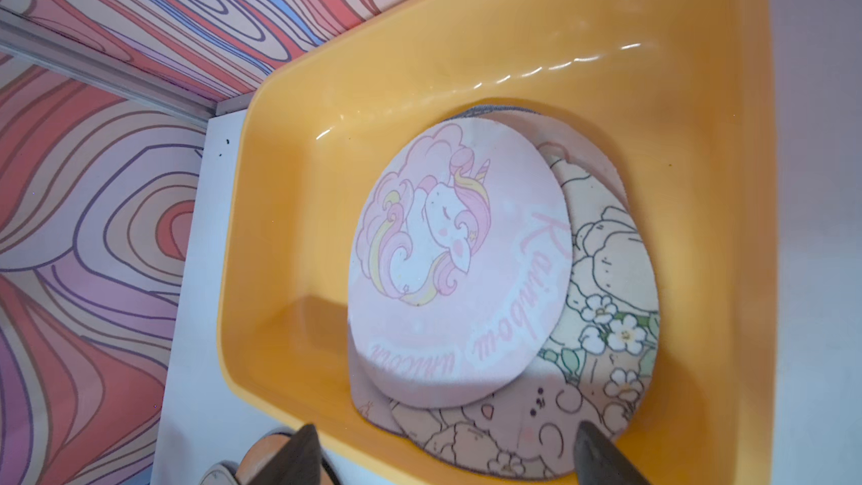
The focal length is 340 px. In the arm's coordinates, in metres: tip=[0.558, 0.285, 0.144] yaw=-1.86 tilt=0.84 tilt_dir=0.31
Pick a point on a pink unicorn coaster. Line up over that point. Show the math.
Pink unicorn coaster: at (443, 260)
Spot straight below the gripper: (559, 387)
Error right in the image ≈ -0.070 m
Error up in the image ≈ 0.068 m
Image right, in the arm's axes = (cos(yaw), sin(yaw)) = (cos(-1.86), sin(-1.86)) = (-0.285, -0.958)
Image up, in the arm's axes = (-sin(yaw), cos(yaw)) = (0.958, -0.285)
Move = error right × image right + error up × image up = -0.070 × (-0.285, -0.958) + 0.068 × (0.958, -0.285) = (0.085, 0.048) m
Target = tip + move = (0.558, 0.285) + (0.085, 0.048) = (0.643, 0.333) m
Length of the move = √(0.085² + 0.048²) = 0.098 m
Lined up before the move (within 0.02 m)? 0.098 ≥ 0.02, so no
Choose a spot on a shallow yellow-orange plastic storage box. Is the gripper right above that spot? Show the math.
Shallow yellow-orange plastic storage box: at (454, 49)
Spot straight below the gripper: (559, 387)
Error right in the image ≈ -0.056 m
Error up in the image ≈ 0.202 m
Image right, in the arm's axes = (cos(yaw), sin(yaw)) = (cos(-1.86), sin(-1.86)) = (-0.285, -0.958)
Image up, in the arm's axes = (-sin(yaw), cos(yaw)) = (0.958, -0.285)
Move = error right × image right + error up × image up = -0.056 × (-0.285, -0.958) + 0.202 × (0.958, -0.285) = (0.209, -0.004) m
Target = tip + move = (0.558, 0.285) + (0.209, -0.004) = (0.767, 0.281) m
Length of the move = √(0.209² + (-0.004)²) = 0.209 m
Lined up (within 0.02 m)? 0.209 ≥ 0.02, so no
